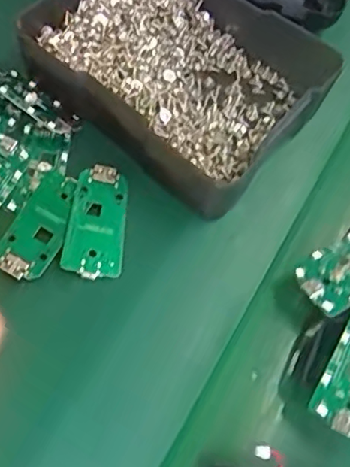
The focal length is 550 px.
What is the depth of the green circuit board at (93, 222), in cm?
30.4
